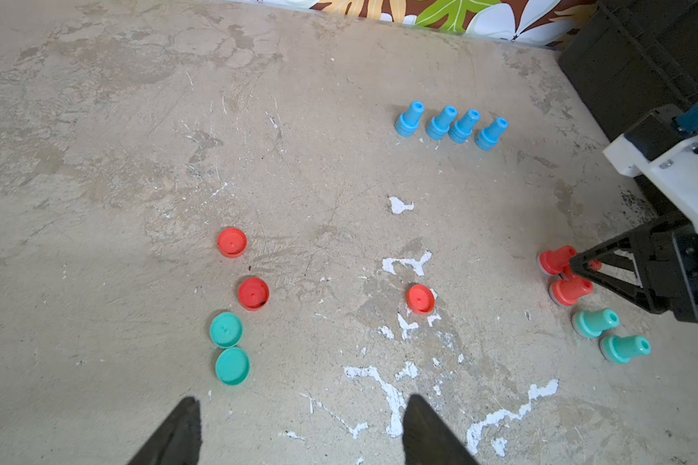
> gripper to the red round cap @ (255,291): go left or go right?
left
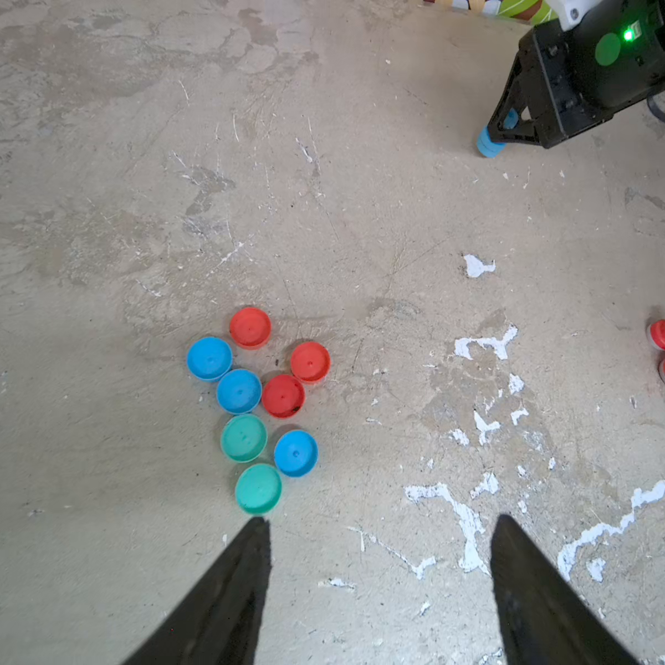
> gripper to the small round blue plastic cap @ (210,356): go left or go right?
left
